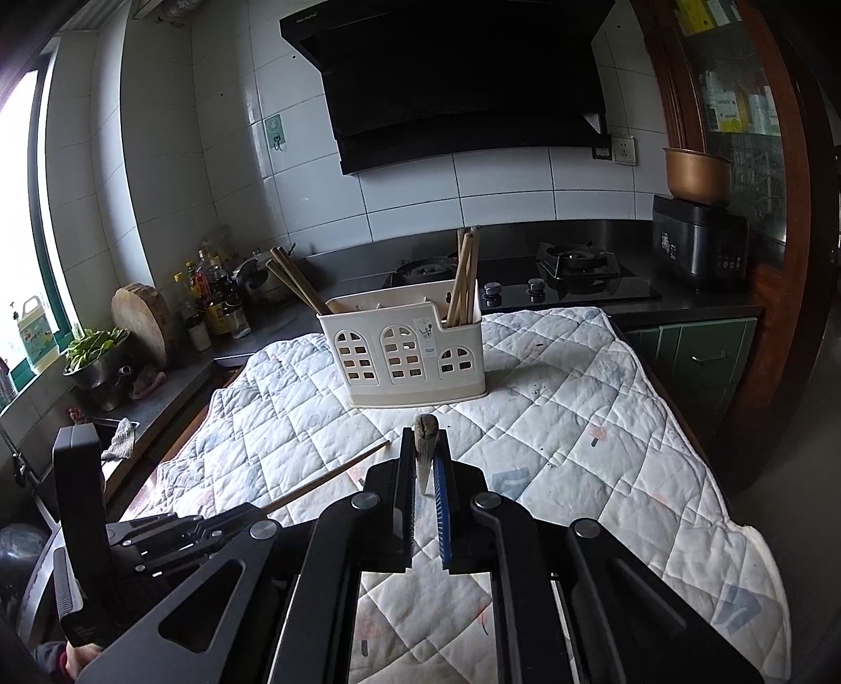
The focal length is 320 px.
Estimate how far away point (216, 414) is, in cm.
49.4
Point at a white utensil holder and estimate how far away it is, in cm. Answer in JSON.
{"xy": [395, 354], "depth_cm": 39.3}
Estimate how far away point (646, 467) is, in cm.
26.1
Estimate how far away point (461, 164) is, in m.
0.940
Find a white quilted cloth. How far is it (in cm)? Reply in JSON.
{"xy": [571, 433], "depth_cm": 33.2}
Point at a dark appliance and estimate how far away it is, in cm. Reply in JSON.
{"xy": [419, 79], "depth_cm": 71.8}
